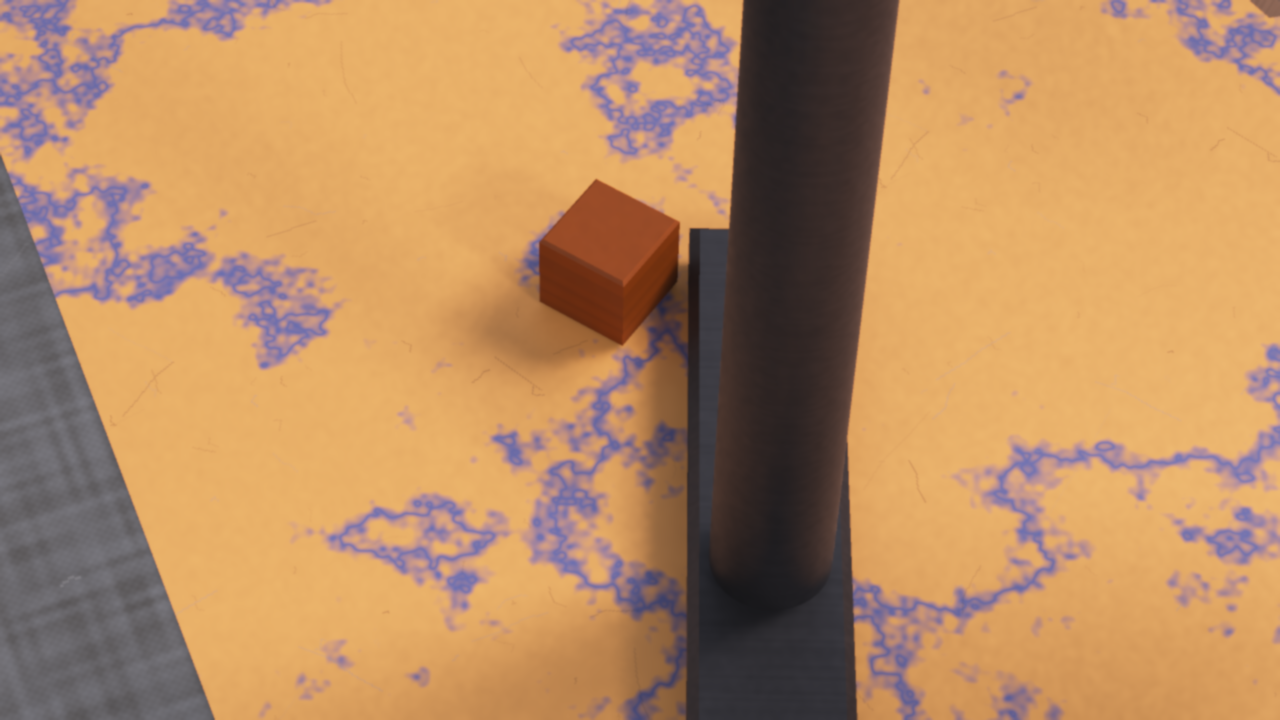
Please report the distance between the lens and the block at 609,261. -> 585 mm
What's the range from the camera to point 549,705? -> 547 mm
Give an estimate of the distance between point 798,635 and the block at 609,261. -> 87 mm
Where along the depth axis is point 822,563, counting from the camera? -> 541 mm
